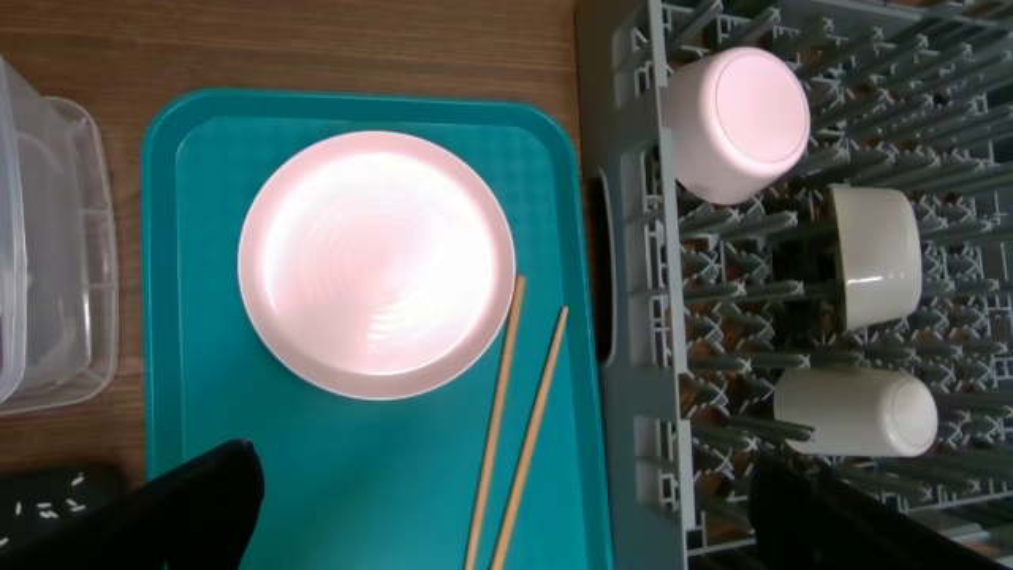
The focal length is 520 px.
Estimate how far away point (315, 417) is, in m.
0.350
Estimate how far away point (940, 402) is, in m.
0.482
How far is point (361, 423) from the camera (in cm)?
35.8
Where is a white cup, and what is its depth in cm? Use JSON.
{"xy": [857, 407], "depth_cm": 36.2}
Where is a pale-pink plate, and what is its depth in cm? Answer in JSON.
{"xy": [377, 263], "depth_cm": 36.9}
